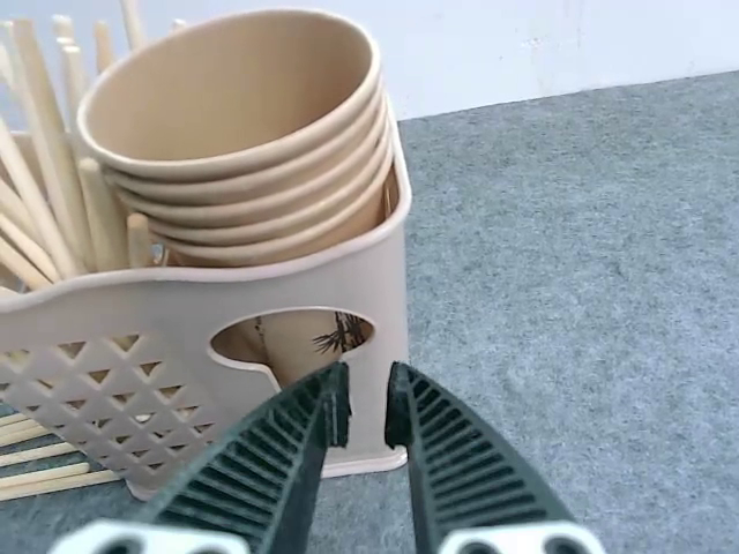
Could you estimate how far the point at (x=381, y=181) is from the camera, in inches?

Roughly 5.4 inches

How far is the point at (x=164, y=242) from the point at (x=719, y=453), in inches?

Roughly 9.9 inches

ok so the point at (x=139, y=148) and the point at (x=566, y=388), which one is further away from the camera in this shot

The point at (x=566, y=388)

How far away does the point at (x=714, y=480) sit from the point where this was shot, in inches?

Roughly 9.1 inches

